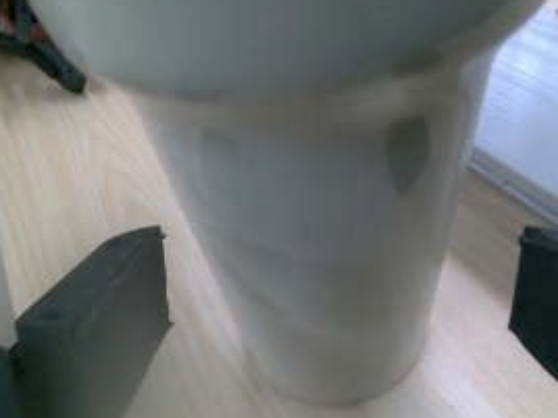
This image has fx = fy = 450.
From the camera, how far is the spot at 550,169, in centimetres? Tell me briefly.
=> Somewhere near 22.1 centimeters.
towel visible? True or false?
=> false
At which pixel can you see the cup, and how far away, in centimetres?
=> 317,233, 10.0 centimeters
